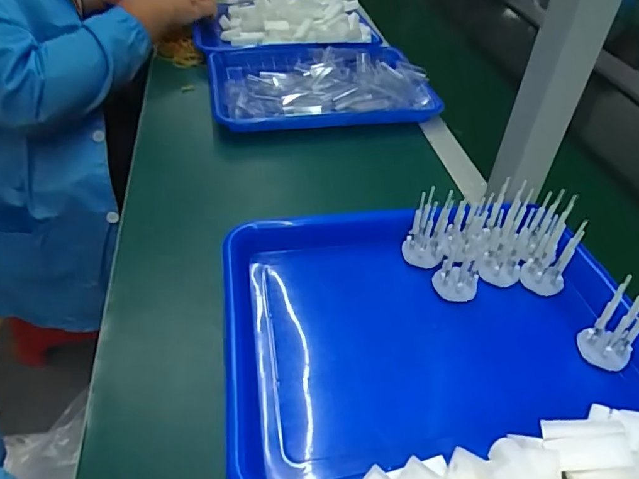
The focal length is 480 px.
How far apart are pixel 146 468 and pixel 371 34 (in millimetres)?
860

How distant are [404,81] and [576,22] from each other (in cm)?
39.6

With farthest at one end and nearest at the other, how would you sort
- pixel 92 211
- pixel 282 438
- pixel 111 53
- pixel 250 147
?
pixel 92 211 > pixel 111 53 > pixel 250 147 > pixel 282 438

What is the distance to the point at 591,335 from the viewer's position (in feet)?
1.207

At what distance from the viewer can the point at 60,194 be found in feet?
2.799

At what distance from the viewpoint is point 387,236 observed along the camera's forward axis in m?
0.462

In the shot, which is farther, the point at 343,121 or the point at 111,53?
the point at 111,53

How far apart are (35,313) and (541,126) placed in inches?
41.07

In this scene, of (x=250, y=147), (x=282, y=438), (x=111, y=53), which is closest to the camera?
(x=282, y=438)

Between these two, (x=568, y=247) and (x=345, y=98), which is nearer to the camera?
(x=568, y=247)

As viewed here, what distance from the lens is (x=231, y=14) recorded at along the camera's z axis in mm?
986

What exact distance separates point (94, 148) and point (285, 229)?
1.732 feet

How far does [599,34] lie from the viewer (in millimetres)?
391

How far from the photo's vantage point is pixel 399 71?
0.763 metres

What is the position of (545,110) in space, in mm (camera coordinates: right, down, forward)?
(212, -120, 435)

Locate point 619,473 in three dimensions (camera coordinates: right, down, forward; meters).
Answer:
(0.166, 0.129, 0.254)

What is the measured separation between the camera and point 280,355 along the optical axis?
0.372 meters

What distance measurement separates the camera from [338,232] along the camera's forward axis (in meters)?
0.460

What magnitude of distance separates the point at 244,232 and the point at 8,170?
0.601m

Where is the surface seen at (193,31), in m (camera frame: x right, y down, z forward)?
(-0.232, -0.387, 0.910)

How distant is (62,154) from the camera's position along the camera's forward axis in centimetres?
82.2

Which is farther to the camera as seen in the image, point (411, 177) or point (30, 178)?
point (30, 178)

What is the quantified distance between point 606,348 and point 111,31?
80.7 centimetres
